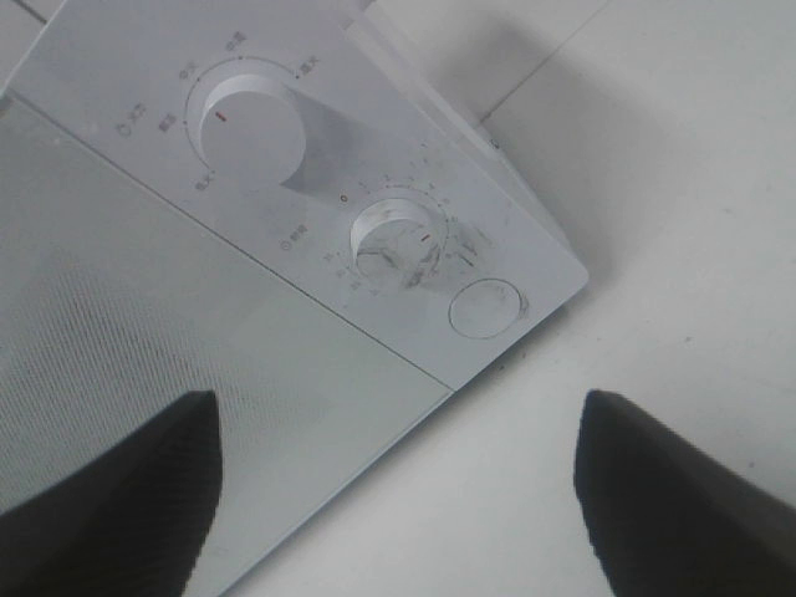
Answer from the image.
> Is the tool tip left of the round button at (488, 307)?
Yes
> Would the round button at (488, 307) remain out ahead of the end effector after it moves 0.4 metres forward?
No
